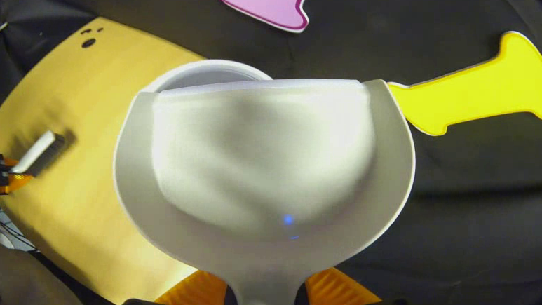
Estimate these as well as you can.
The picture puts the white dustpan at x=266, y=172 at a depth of 17 centimetres.
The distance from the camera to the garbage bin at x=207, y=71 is 33 centimetres.
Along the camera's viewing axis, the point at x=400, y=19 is 18 centimetres out.
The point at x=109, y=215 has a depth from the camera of 39 centimetres.
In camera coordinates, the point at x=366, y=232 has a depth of 12 centimetres.
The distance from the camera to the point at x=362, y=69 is 31 centimetres.
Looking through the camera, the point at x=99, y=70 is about 48 centimetres away.
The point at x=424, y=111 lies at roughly 31 centimetres from the camera.
